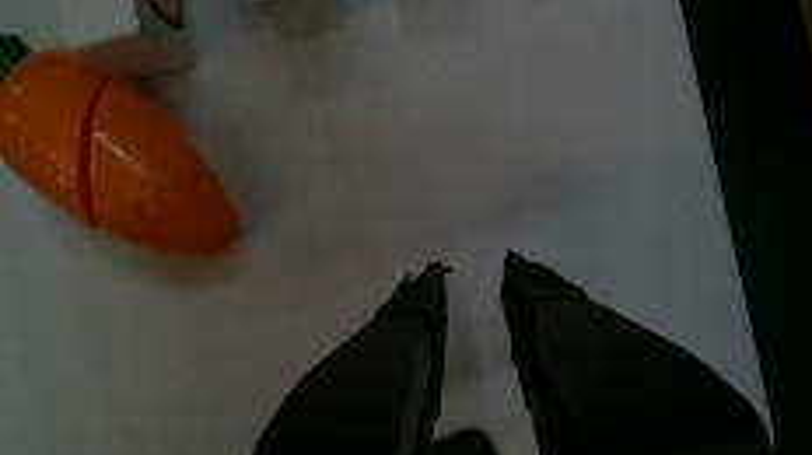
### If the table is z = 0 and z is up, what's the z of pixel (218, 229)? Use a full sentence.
Pixel (218, 229) is 0.6 inches above the table.

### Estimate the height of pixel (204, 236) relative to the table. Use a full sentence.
Pixel (204, 236) is 0.7 inches above the table.

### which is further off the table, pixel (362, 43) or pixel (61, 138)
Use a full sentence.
Of pixel (362, 43) and pixel (61, 138), pixel (61, 138) is higher.

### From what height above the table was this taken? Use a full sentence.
The lens's height over the table is 8.0 inches.

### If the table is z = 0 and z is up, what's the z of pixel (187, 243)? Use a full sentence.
Pixel (187, 243) is 0.8 inches above the table.

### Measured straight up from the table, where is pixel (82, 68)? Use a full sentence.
Pixel (82, 68) is 1.0 inches above the table.

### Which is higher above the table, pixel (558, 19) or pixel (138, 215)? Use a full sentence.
Of pixel (558, 19) and pixel (138, 215), pixel (138, 215) is higher.

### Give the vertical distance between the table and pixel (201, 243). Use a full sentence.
Relative to the table, the height of pixel (201, 243) is 0.7 inches.

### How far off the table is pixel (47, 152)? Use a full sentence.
Measured up from the table, pixel (47, 152) is at 1.2 inches.

